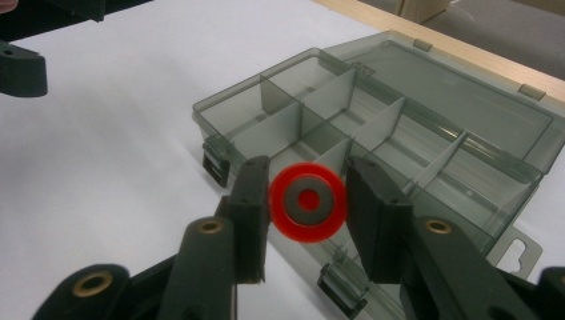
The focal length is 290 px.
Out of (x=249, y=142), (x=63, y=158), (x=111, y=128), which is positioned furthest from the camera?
(x=111, y=128)

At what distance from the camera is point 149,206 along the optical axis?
0.678 ft

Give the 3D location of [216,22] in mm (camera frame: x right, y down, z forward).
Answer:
(-87, -183, 383)

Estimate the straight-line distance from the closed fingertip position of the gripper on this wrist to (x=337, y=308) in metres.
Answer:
0.10

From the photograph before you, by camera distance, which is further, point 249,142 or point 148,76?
point 148,76

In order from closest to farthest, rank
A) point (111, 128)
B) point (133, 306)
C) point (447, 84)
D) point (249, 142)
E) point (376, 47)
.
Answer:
point (133, 306)
point (249, 142)
point (111, 128)
point (447, 84)
point (376, 47)

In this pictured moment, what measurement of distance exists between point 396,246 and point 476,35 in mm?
2144

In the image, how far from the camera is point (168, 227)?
19.6 centimetres

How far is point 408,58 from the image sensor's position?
32.1cm

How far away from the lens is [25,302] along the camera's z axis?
6.53 inches

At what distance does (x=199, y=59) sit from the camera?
0.33m

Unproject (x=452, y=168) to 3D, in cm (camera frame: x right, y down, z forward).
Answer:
(12.9, 0.6, 21.9)

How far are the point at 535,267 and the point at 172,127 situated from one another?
11.21 inches

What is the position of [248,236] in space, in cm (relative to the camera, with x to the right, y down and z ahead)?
(-0.7, 1.7, 6.4)

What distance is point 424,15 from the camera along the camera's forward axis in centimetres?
174.9

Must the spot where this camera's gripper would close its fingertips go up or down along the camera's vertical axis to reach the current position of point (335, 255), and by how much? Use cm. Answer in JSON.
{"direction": "down", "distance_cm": 4.0}

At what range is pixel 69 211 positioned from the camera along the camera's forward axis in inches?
8.01

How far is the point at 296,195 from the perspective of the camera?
9.2 cm

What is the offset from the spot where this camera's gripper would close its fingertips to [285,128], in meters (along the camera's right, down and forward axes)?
(-0.006, -0.031, 0.110)

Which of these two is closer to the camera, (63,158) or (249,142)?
(249,142)

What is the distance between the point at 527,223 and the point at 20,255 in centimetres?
33.8

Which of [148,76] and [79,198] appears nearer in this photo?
[79,198]

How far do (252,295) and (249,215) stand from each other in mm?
126

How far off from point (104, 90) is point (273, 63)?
0.580 feet

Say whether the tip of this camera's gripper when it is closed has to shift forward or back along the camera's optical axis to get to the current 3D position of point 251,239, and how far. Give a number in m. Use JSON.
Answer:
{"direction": "back", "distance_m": 0.049}

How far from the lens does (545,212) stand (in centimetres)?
20.6

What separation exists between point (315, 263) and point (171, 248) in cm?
9.2
